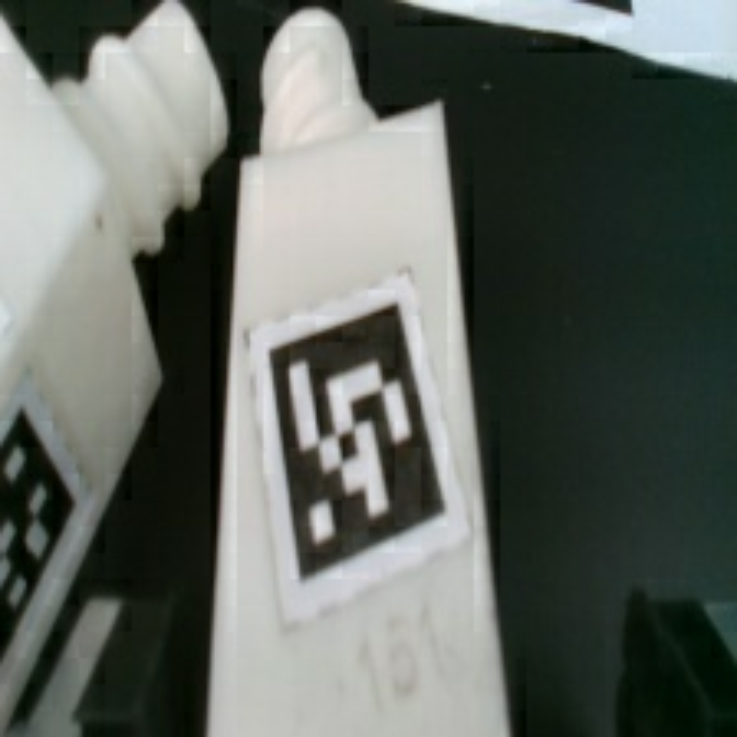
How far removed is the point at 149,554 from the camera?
0.099 meters

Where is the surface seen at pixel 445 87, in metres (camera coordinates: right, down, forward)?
(0.020, -0.043, 0.145)

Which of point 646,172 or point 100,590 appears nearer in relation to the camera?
point 100,590

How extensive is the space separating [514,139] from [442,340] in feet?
0.265

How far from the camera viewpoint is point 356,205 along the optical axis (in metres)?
0.081

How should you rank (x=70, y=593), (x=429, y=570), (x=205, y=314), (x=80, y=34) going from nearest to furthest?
(x=429, y=570) < (x=70, y=593) < (x=205, y=314) < (x=80, y=34)

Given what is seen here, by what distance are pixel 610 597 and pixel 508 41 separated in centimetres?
9.4

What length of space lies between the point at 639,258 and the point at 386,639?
0.340 ft

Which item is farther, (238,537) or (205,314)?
(205,314)

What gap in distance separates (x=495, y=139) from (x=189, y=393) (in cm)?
8.7

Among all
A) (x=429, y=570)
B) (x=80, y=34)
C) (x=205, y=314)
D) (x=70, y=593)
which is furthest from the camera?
(x=80, y=34)

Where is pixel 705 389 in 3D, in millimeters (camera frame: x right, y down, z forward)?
(77, 4, 121)

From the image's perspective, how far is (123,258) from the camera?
9.0 cm

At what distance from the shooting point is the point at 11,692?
87mm

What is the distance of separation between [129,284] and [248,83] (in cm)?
5.9

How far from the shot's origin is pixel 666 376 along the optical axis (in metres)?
0.122

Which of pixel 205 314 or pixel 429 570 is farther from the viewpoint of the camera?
pixel 205 314

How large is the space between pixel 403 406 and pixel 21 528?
0.199 feet

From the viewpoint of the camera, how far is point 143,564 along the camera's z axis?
9.9cm

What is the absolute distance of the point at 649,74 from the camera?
0.506 ft

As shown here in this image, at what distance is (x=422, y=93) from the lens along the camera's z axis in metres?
0.144

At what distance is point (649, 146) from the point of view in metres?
0.145

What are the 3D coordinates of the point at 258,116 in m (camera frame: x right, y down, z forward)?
(-0.030, -0.036, 0.136)
